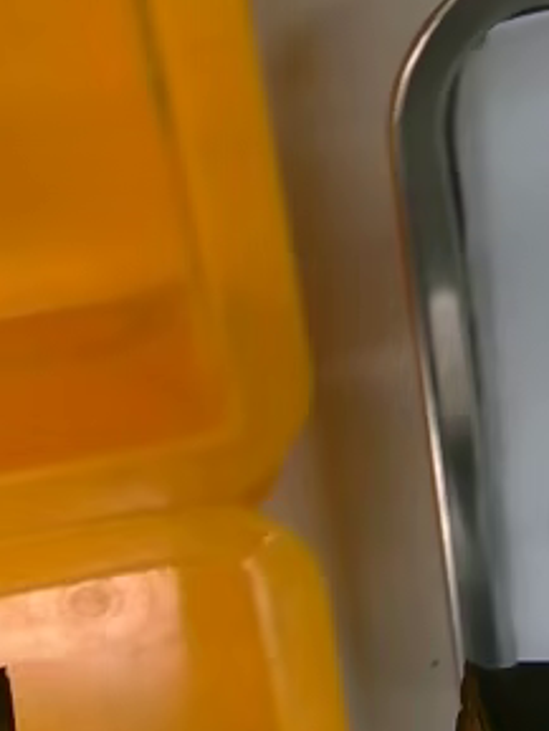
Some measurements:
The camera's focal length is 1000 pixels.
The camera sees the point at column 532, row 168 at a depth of 25.1 cm.
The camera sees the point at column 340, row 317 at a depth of 26.9 cm.
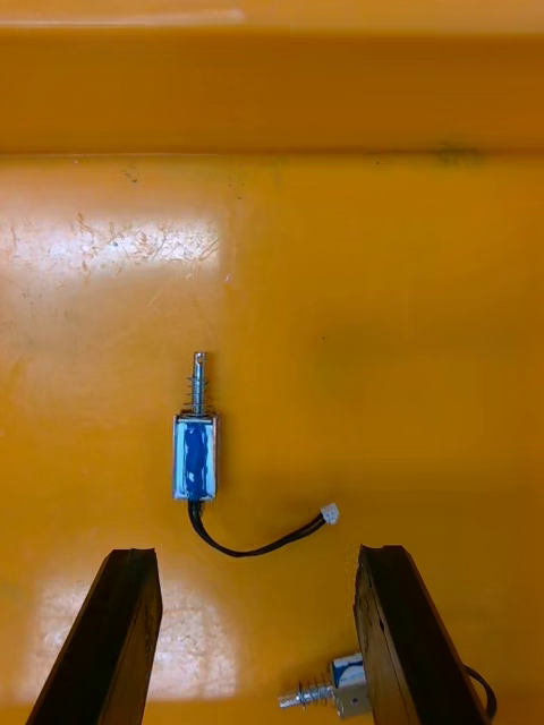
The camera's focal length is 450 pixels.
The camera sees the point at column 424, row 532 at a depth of 17.8 cm.
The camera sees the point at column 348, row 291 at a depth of 16.9 cm.
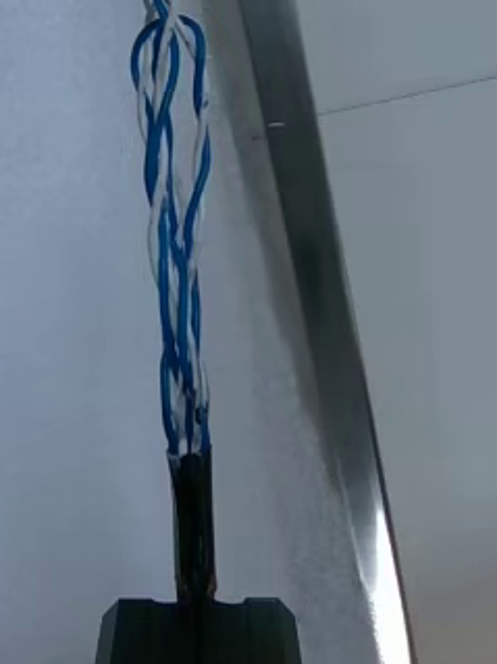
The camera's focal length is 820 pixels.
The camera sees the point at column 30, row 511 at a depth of 22.0 cm.
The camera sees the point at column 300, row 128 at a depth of 17.9 cm.
